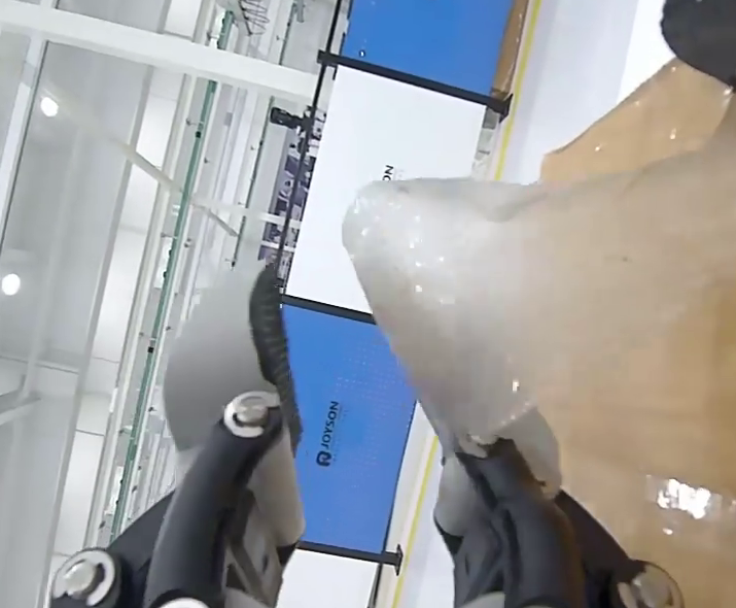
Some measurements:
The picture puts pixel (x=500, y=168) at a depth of 2.87 metres.
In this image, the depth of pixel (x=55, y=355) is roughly 6.50 metres.
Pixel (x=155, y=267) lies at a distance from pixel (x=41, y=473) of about 3.27 metres.
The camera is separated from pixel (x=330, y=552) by 2.91 metres.
